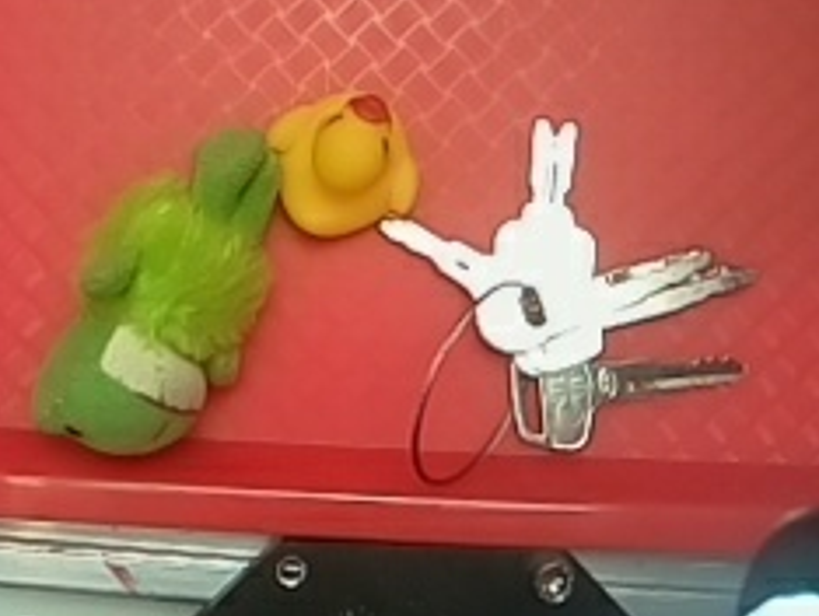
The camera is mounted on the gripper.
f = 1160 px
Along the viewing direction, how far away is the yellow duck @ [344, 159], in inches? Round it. 10in
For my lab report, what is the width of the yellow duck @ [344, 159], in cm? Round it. 3cm
